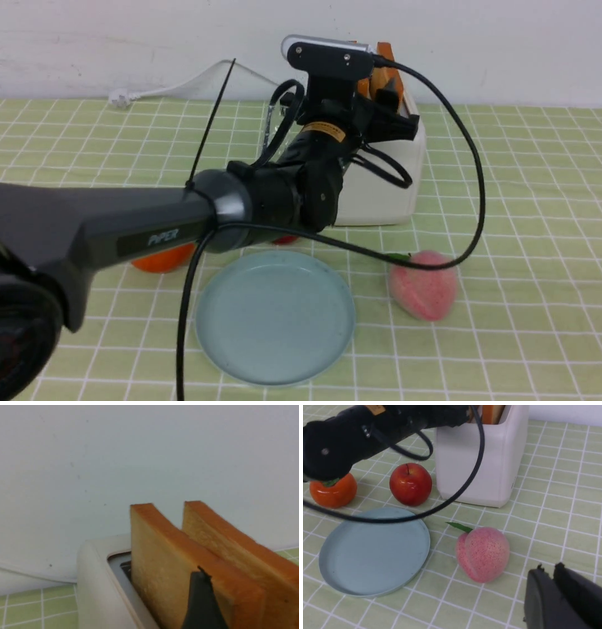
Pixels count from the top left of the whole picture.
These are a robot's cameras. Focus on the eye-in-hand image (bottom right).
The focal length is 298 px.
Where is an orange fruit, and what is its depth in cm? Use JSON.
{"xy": [333, 491], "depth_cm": 56.9}
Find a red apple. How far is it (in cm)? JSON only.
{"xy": [410, 483], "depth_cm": 53.4}
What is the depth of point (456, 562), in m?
0.481
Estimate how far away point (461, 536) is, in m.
0.441
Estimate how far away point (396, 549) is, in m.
0.510
